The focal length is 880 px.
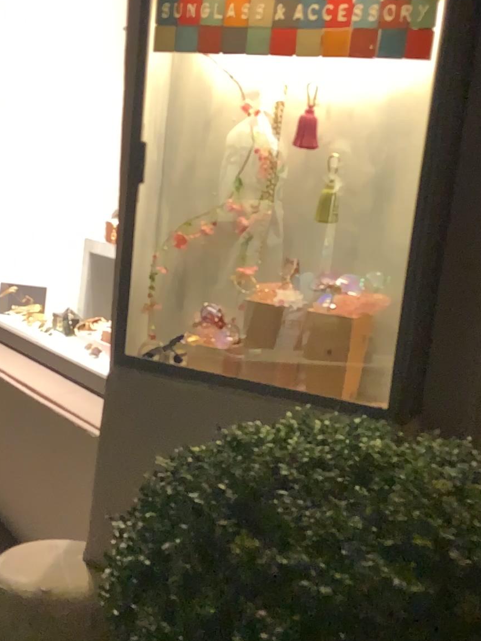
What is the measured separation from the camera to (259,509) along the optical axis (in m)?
1.32

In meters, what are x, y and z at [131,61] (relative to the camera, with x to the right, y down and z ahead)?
(-0.26, -0.61, 2.10)

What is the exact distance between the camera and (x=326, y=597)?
3.90 feet

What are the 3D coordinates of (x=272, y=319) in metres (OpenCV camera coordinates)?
(0.08, 0.00, 2.08)

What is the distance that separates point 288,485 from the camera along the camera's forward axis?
136 centimetres

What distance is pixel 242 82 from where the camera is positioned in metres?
2.10

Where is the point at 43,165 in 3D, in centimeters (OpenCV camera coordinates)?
(-91, -72, 415)

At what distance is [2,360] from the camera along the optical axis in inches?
135

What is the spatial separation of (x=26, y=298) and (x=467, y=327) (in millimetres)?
2752

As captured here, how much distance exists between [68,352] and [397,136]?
1.88 metres

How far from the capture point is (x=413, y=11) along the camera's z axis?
175cm

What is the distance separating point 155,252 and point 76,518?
3.47 ft

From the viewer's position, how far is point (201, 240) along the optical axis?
2.18 m

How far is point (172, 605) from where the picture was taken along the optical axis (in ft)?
4.14

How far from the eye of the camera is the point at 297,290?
2.06m

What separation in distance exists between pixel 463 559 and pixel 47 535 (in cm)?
196
